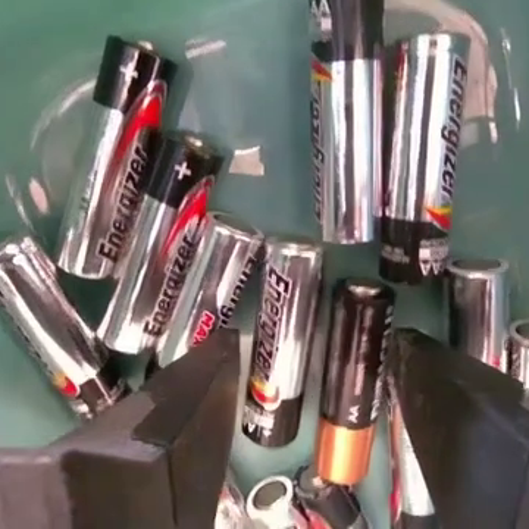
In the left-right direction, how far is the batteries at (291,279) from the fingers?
Left 0.008 metres
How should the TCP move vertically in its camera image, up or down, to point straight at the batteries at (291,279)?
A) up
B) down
A) up
